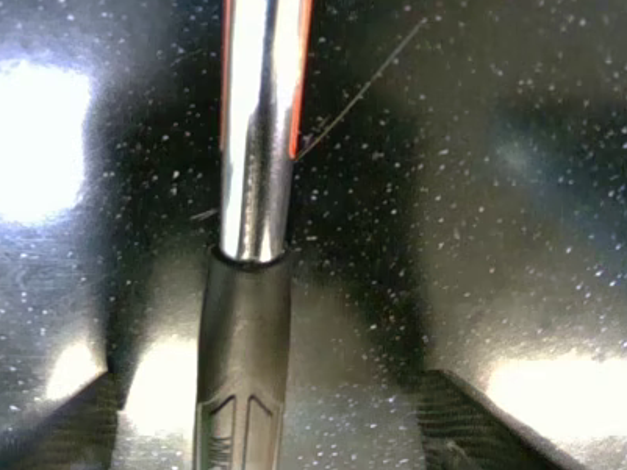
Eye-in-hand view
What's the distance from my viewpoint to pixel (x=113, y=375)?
9.2 centimeters from the camera.
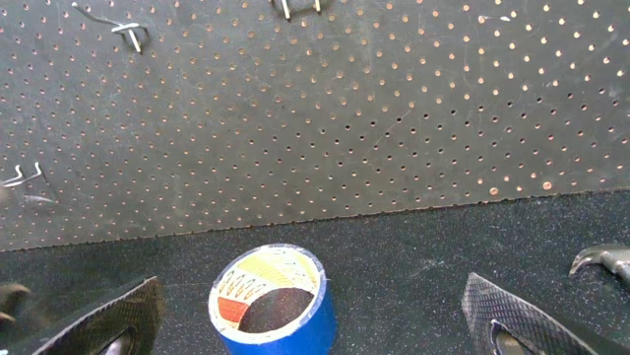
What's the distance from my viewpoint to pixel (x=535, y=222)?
30.5 centimeters from the camera.
